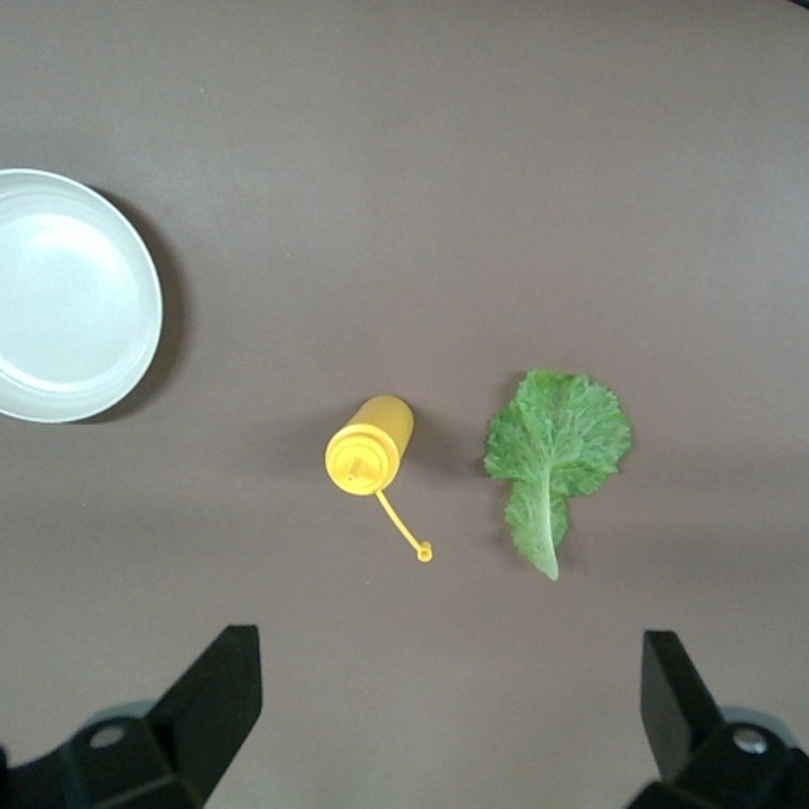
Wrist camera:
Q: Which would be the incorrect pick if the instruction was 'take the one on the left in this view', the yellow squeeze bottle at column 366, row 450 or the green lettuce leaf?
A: The green lettuce leaf.
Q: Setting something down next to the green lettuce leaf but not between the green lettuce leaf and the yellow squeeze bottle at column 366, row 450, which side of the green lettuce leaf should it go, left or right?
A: Right.
